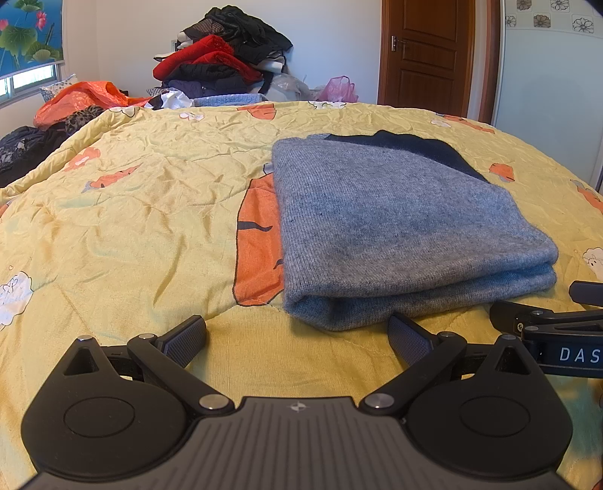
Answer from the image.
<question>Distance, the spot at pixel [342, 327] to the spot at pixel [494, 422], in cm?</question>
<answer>10.2 centimetres</answer>
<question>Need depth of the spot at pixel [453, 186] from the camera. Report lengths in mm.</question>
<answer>207 millimetres</answer>
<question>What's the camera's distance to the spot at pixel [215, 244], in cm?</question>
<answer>20.1 centimetres</answer>
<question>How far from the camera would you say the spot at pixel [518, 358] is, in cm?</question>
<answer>6.6 centimetres</answer>
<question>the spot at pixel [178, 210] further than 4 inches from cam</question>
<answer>Yes</answer>
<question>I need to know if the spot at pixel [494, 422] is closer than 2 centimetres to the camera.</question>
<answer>No</answer>
